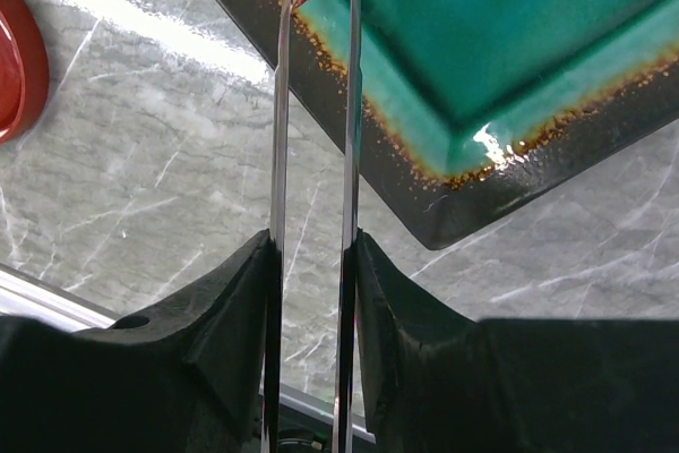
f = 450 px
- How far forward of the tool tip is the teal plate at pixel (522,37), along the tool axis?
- 3.7 inches
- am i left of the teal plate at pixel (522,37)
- yes
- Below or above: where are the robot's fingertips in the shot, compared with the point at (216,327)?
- above
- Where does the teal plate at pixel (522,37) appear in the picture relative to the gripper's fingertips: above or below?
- above
